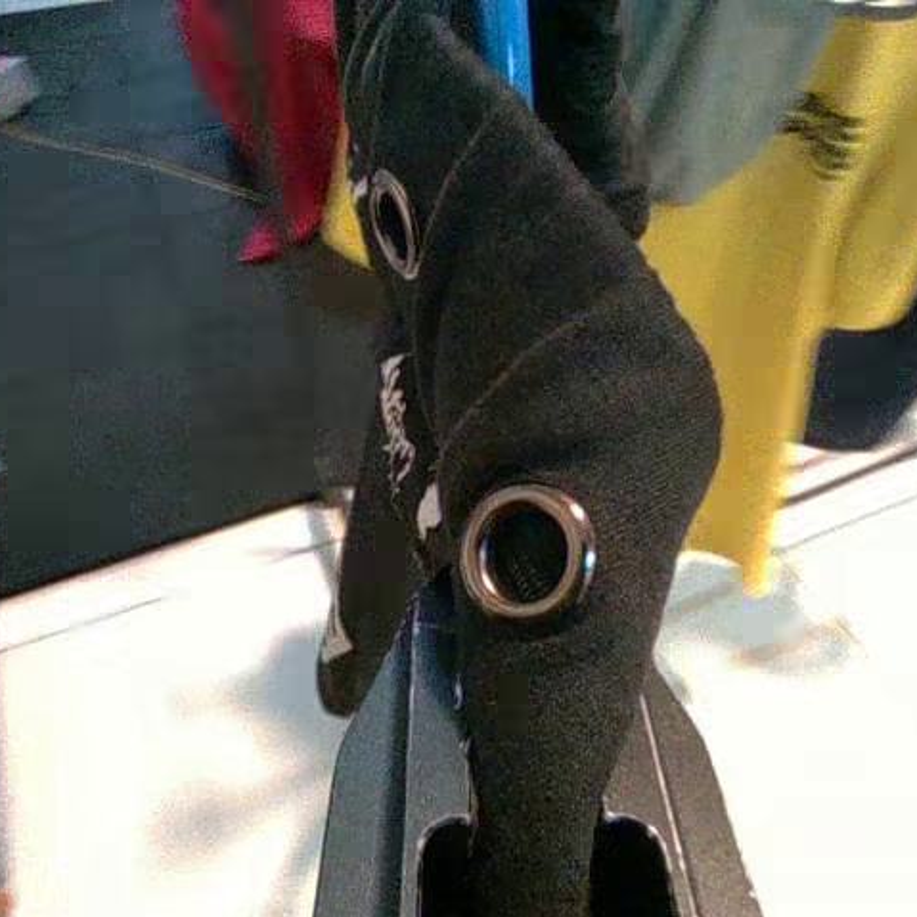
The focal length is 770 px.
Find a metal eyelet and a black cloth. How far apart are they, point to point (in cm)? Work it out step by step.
Metal eyelet: pixel (391, 215), depth ≈ 10.5 cm
Black cloth: pixel (540, 355), depth ≈ 7.1 cm
Gap across the image ≈ 2.8 cm
Depth gap = 10.5 − 7.1 = 3.4 cm
Total distance = √(gap across the image² + depth gap²) = √(2.8² + 3.4²) = 4.4 cm
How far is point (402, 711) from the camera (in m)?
0.075
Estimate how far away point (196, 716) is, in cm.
81.5
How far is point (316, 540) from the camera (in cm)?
96.6
